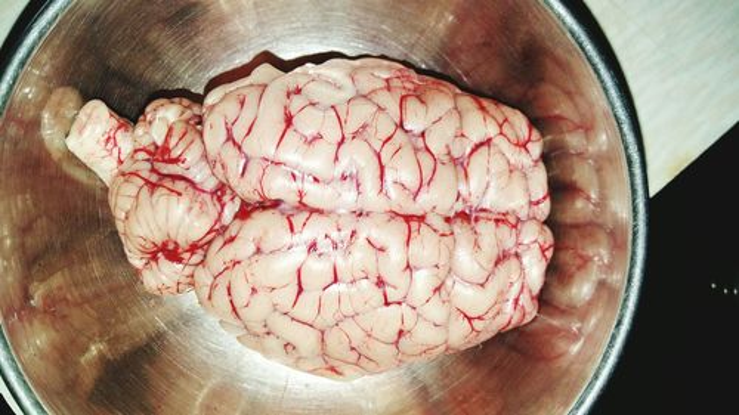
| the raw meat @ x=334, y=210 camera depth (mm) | 255 |
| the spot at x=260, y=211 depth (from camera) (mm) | 258 |
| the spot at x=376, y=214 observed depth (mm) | 255 |
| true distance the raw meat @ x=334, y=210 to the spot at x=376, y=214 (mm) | 10 |
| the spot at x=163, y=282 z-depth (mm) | 274 |
